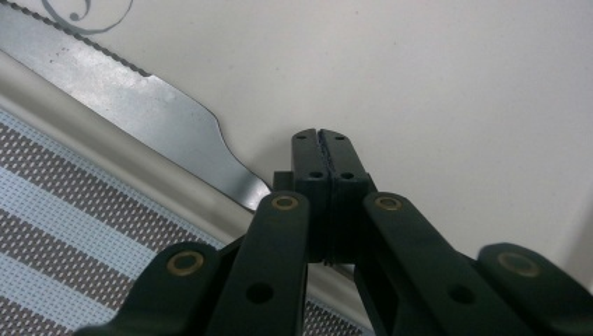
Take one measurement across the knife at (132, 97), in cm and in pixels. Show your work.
Physical span ≈ 2.0 cm
Opposite edges: (116, 124), (148, 74)
Apparent span = √((148 - 116)² + (124 - 74)²) = 59 px
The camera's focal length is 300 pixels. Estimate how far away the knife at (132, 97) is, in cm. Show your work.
Distance from the camera = focal length × physical span / apparent span = 300 × 2.0 / 59 = 10.2 cm
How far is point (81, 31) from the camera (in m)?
0.098
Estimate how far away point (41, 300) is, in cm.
9.7
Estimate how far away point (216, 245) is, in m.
0.107
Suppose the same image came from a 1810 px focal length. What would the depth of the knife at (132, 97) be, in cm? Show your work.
Distance from the camera = focal length × physical span / apparent span = 1810 × 2.0 / 59 = 61.4 cm
